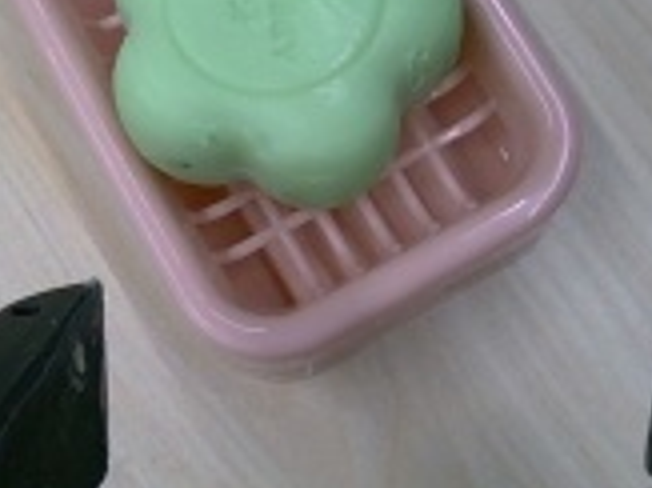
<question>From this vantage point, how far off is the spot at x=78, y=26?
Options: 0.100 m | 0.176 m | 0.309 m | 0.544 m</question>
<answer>0.176 m</answer>
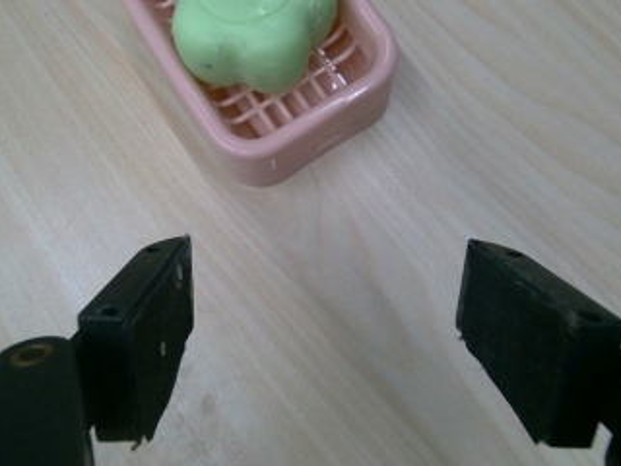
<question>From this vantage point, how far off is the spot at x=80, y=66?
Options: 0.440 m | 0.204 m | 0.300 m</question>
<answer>0.204 m</answer>
